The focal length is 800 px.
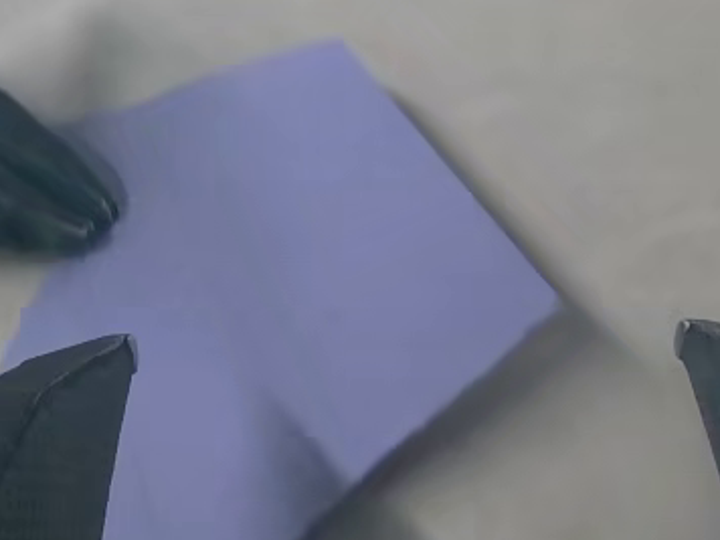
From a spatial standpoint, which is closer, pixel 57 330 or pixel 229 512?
pixel 229 512

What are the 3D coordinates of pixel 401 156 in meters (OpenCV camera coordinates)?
(0.008, -0.022, 0.152)

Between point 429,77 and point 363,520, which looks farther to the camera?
point 429,77

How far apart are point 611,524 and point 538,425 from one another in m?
0.02

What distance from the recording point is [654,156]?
0.14 m

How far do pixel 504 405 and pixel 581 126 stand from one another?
0.194ft

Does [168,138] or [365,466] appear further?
[168,138]

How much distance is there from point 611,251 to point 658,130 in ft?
0.09

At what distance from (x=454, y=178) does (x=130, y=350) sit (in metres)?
0.07

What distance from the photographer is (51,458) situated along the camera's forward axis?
0.07 metres

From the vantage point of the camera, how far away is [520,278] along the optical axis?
0.420 feet

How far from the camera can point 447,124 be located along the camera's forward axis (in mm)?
164

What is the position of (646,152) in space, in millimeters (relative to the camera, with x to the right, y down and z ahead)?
(52, -21, 145)

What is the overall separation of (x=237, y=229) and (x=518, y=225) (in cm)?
5.5

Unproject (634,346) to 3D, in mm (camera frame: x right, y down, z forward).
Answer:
(43, 12, 126)

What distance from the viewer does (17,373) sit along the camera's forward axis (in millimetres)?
81

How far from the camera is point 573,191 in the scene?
0.476 ft

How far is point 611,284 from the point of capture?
0.13 m

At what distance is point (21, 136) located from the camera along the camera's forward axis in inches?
6.70

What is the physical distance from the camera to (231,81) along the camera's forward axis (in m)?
0.18

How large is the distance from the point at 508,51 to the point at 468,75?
0.39 inches
